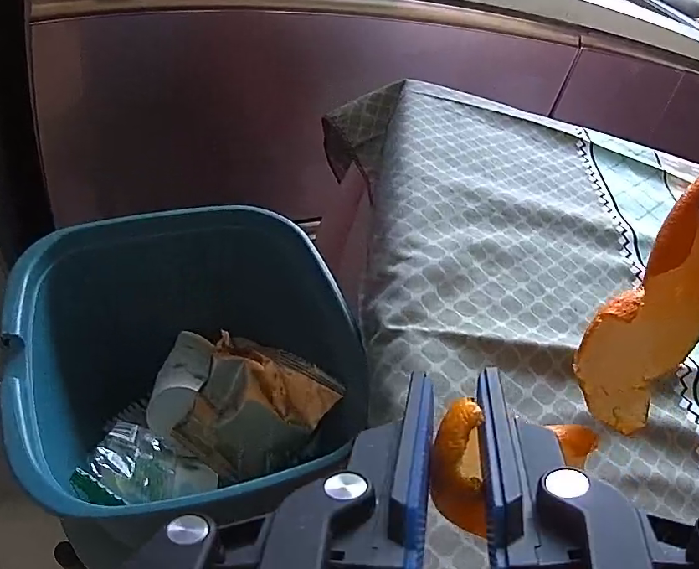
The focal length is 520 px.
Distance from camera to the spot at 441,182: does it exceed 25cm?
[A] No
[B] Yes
[B] Yes
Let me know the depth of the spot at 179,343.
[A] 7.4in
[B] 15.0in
[B] 15.0in
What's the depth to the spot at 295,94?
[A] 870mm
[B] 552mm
[B] 552mm
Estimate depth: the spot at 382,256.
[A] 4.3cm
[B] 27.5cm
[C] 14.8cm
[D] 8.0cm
[B] 27.5cm
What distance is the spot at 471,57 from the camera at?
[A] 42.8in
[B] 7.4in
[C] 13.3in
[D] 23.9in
[D] 23.9in
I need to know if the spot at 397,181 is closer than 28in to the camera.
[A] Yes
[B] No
[A] Yes
